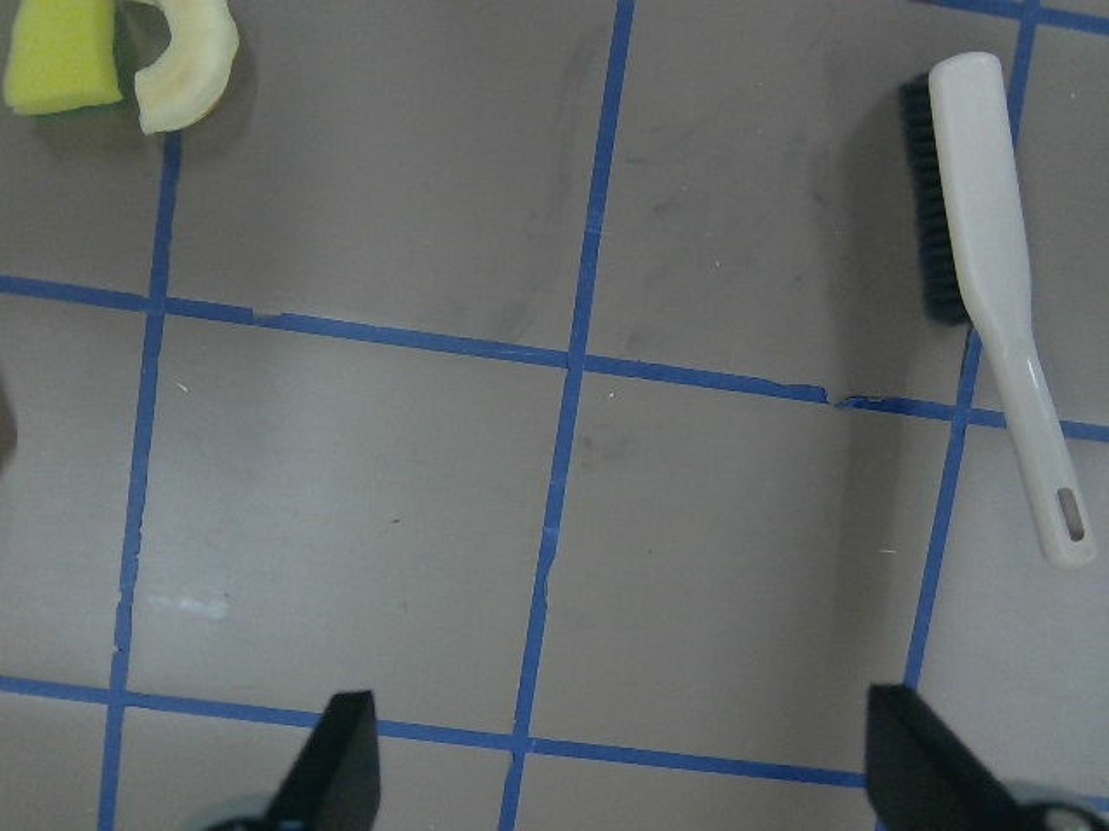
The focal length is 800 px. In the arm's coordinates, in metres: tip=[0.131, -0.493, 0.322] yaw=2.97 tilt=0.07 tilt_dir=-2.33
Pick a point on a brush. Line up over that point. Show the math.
Brush: pixel (976, 267)
Spot straight below the gripper: (559, 493)
Error right in the picture ≈ 0.223 m
Error up in the picture ≈ 0.126 m
Picture right, in the arm's axes = (cos(yaw), sin(yaw)) = (cos(2.97), sin(2.97)) = (-0.985, 0.171)
Picture up, in the arm's axes = (-sin(yaw), cos(yaw)) = (-0.171, -0.985)
Move = error right × picture right + error up × picture up = 0.223 × (-0.985, 0.171) + 0.126 × (-0.171, -0.985) = (-0.241, -0.086) m
New position = tip + move = (0.131, -0.493) + (-0.241, -0.086) = (-0.110, -0.579) m
Distance to move = √((-0.241)² + (-0.086)²) = 0.256 m
Lined up before moving (within 0.02 m)? 0.256 ≥ 0.02, so no
